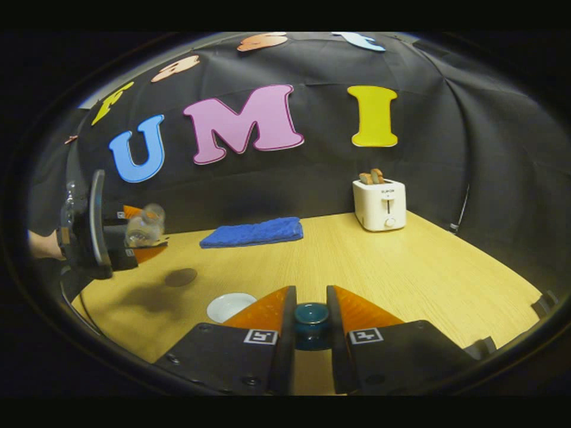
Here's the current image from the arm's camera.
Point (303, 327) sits 94 millimeters from the camera.
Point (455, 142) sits 521 millimeters from the camera.
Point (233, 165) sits 663 millimeters from the camera.
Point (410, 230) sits 495 millimeters from the camera.
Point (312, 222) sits 714 millimeters from the camera.
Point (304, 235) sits 619 millimeters from the camera.
